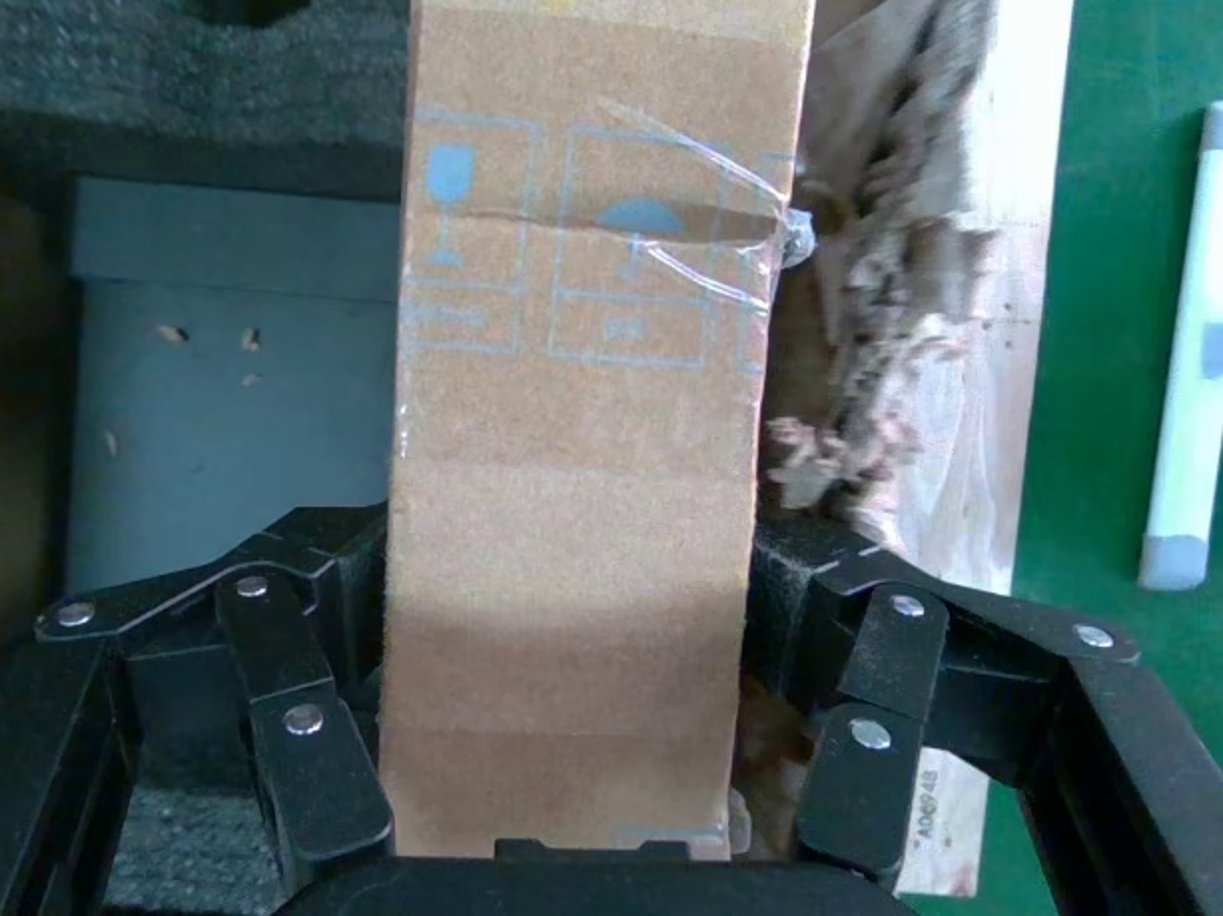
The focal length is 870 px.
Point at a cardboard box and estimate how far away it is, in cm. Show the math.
Position in the image: (607, 72)
Endpoints: (398, 398), (756, 414)
Span in the image = sqrt((756 - 398)**2 + (414 - 398)**2) = 358 px
True span ~ 5.0 cm
Distance from the camera = focal length * true span / span in the image = 870 * 5.0 / 358 = 12.2 cm
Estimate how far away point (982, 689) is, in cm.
10.3
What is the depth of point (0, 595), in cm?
38.6
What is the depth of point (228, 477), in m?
0.38
